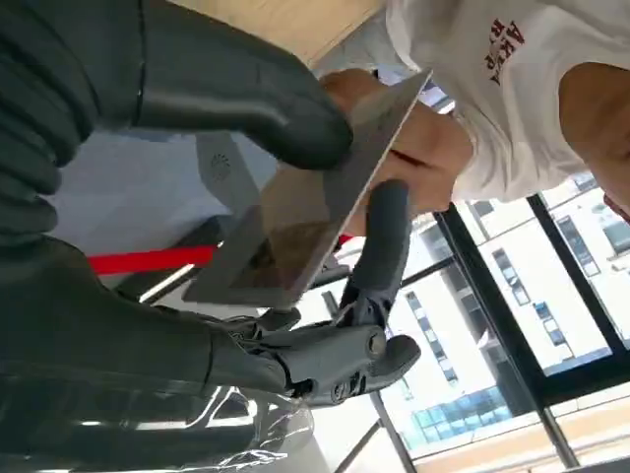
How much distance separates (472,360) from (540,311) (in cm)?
65.3

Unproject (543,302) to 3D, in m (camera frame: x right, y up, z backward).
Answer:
(1.720, -0.493, -3.063)

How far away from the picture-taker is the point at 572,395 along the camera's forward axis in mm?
2817

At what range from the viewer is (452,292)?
3430 mm

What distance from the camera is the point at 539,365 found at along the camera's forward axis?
3031 mm

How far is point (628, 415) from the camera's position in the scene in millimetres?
2774

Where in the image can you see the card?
(318, 202)

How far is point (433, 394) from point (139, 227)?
2.617 metres

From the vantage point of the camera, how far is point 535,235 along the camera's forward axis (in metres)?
3.146

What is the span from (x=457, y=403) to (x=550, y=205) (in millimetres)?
1726

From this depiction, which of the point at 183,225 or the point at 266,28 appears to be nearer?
the point at 266,28

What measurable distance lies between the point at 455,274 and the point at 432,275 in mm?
190

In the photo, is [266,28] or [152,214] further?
[152,214]

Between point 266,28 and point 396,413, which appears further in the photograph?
point 396,413

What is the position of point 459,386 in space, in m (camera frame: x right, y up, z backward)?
(1.162, -1.210, -3.329)

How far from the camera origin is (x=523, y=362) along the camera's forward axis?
3.031 m

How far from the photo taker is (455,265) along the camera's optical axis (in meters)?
3.434

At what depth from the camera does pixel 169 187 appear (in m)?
2.715
